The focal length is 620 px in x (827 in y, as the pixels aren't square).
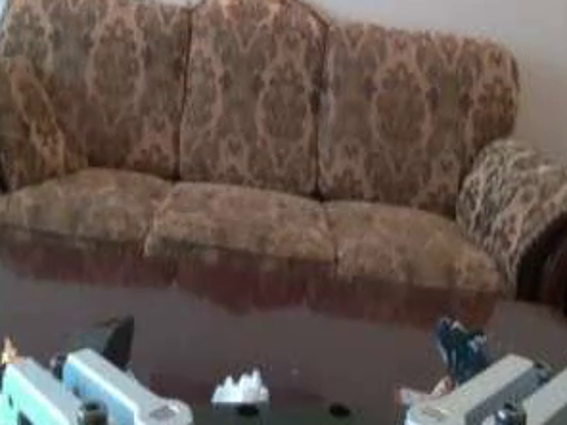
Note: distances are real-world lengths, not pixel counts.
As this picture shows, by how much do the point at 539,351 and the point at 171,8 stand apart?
168.2 centimetres

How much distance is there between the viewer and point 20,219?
182.1 centimetres

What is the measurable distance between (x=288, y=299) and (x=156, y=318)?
304 mm

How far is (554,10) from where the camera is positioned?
270.5cm

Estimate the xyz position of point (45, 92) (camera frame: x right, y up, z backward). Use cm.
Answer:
(-88.7, 33.4, -224.3)

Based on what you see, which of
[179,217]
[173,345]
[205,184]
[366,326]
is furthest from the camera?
[205,184]

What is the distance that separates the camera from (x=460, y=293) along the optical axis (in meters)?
1.519

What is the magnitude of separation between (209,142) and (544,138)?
1.476m

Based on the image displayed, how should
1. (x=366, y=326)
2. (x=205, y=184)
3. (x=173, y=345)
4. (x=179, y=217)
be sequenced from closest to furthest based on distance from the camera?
(x=173, y=345) < (x=366, y=326) < (x=179, y=217) < (x=205, y=184)

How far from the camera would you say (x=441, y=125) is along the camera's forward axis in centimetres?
241.7

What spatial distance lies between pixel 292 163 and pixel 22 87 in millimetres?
1012

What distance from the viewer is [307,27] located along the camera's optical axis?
244.5 centimetres

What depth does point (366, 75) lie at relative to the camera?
2.410 m

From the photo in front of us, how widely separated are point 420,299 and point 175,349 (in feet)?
2.007

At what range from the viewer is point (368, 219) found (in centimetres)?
219.6

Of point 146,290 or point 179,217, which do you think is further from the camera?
point 179,217

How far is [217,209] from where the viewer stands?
202.6 cm

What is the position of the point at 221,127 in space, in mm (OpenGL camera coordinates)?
(-246, 253, -2413)

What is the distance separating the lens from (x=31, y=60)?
234.7cm

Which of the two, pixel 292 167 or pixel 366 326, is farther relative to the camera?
pixel 292 167

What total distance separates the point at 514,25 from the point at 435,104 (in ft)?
1.935

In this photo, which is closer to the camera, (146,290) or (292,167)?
(146,290)

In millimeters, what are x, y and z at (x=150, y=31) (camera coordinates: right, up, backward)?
(-525, 535, -2386)
